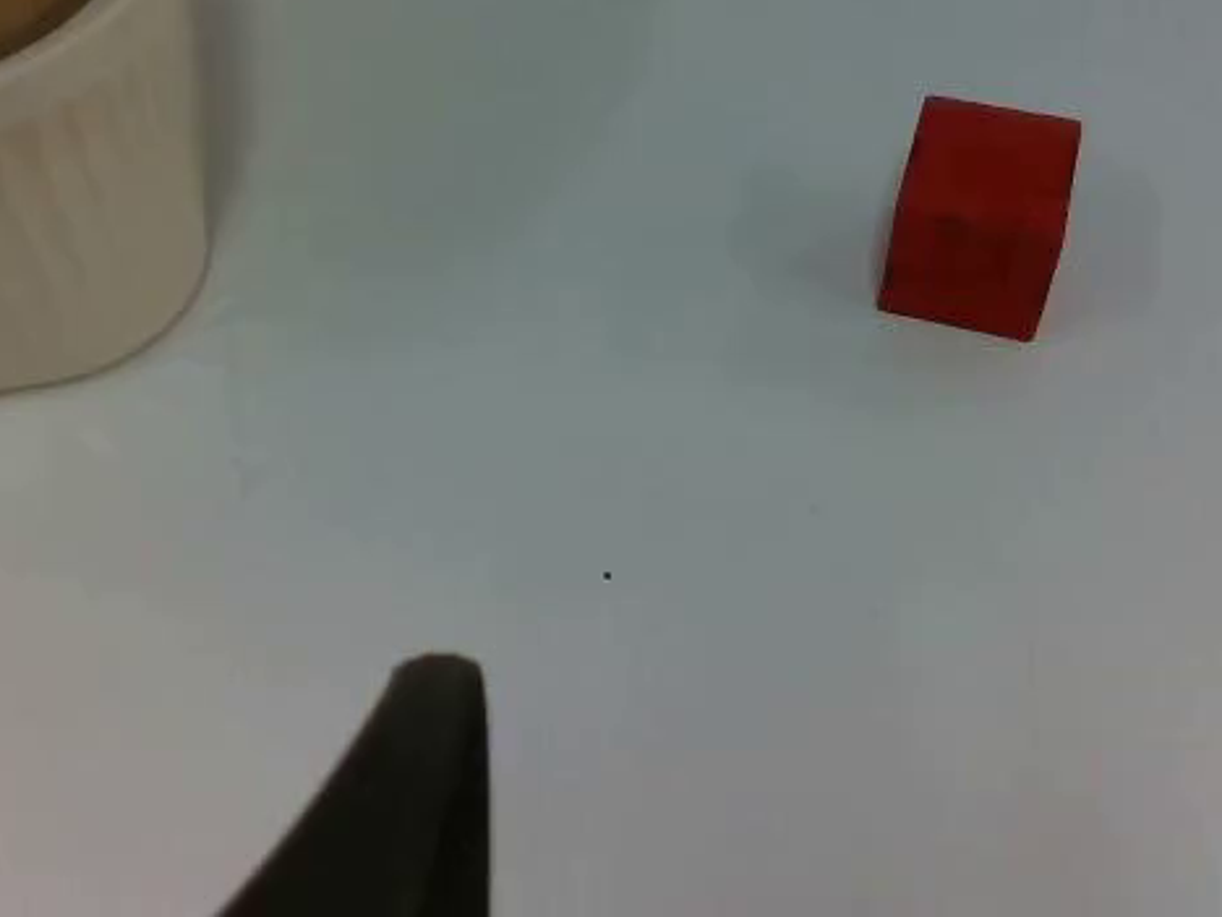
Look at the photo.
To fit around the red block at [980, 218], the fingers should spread 4.7cm.
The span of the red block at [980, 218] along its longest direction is 6.8cm.
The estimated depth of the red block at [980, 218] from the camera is 46.2cm.
